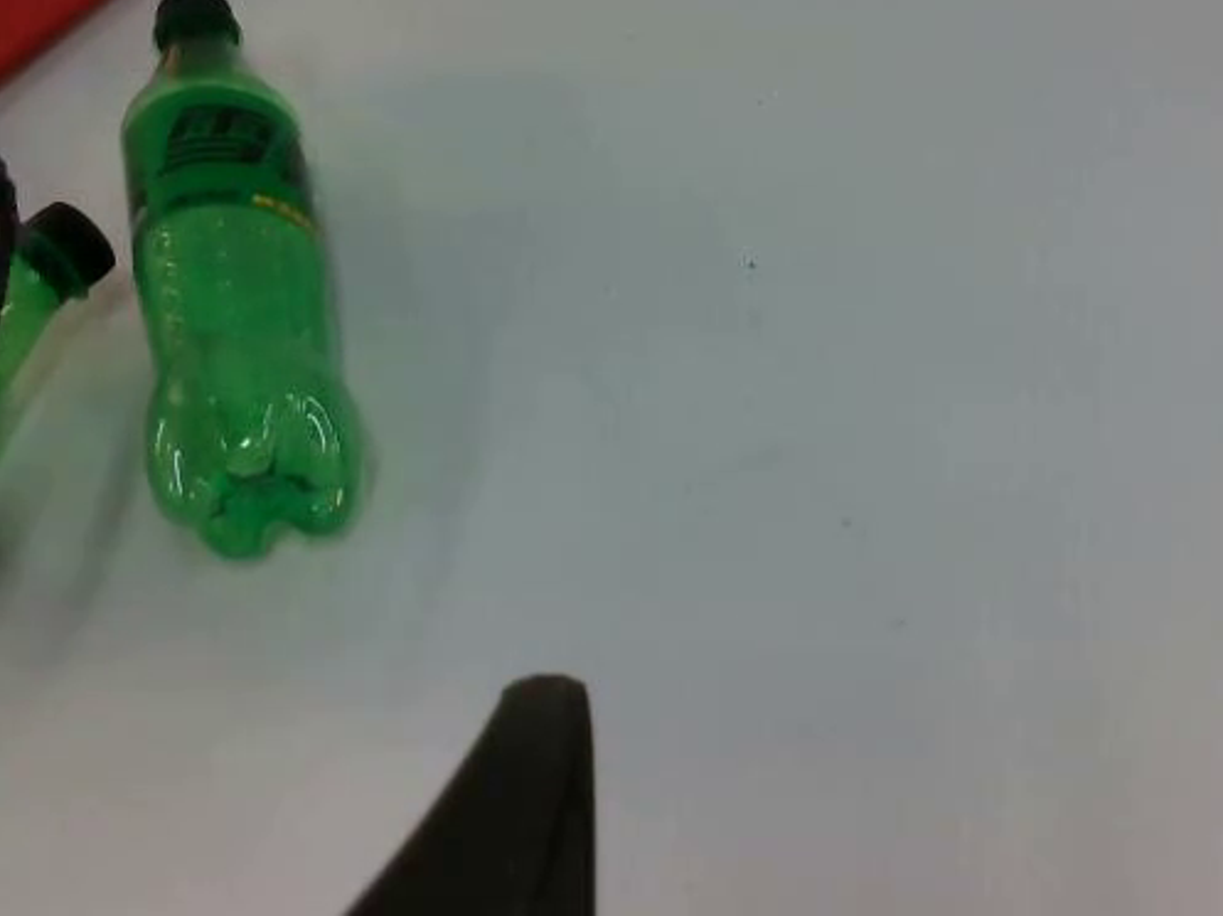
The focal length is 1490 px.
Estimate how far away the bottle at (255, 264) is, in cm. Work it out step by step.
Physical span ~ 5.5 cm
Edges: (139, 287), (320, 252)
Apparent span = sqrt((320 - 139)**2 + (287 - 252)**2) = 184 px
Distance = focal length * physical span / apparent span = 1490 * 5.5 / 184 = 44.5 cm
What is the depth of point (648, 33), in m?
0.616
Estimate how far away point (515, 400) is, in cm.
49.3
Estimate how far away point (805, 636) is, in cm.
43.4
